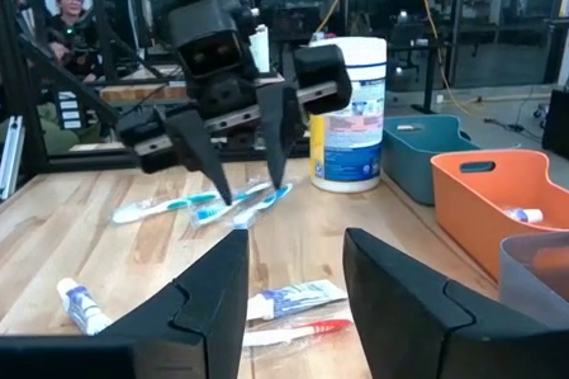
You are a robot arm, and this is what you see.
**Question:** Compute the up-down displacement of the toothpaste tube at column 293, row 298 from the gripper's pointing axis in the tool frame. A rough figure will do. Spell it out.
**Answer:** down by one hundred seventy-six millimetres

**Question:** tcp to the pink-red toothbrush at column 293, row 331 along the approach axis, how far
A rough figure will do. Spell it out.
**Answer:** one hundred eighty-three millimetres

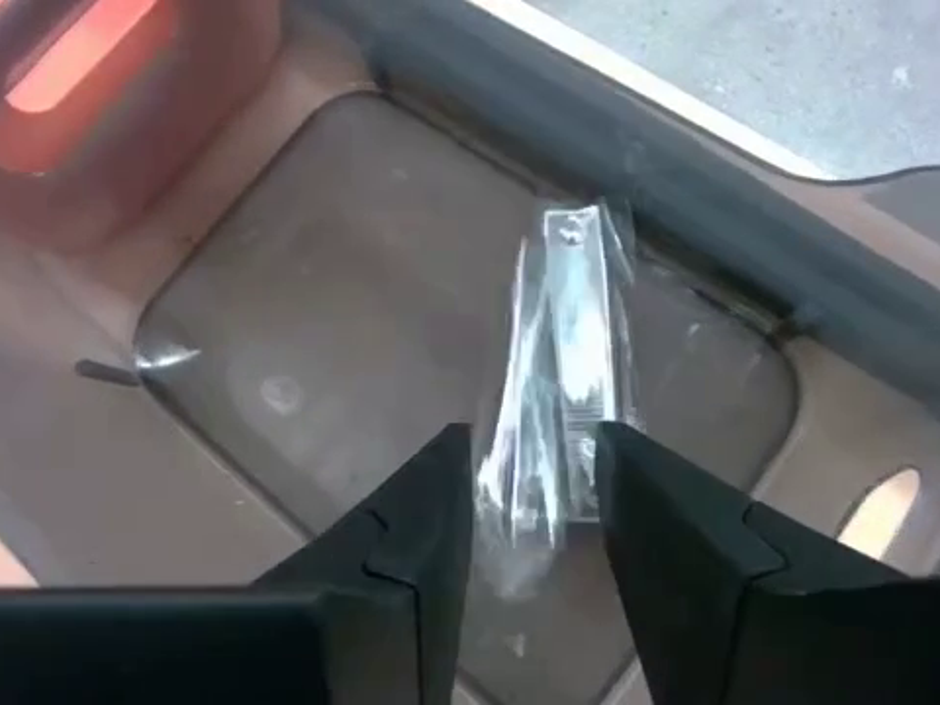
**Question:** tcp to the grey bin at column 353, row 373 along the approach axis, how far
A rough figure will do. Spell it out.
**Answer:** seventy-seven millimetres

